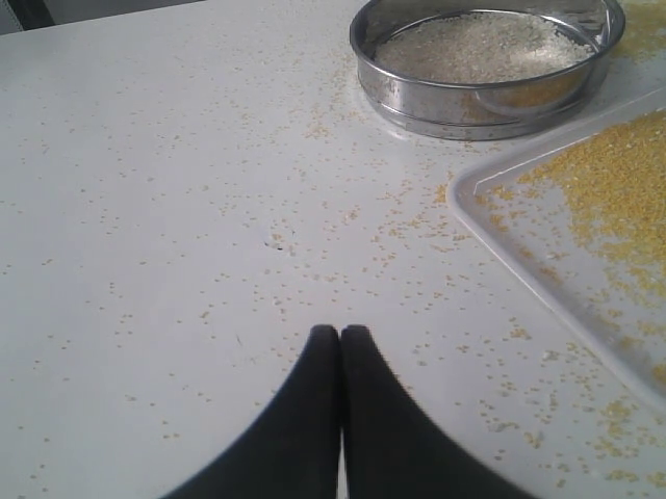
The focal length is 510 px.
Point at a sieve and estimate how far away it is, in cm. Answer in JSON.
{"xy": [488, 62], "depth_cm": 42.9}
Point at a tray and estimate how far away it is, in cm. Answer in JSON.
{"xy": [541, 261], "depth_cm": 28.7}
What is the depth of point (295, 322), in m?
0.283
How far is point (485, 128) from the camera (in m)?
0.364
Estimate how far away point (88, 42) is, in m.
0.606
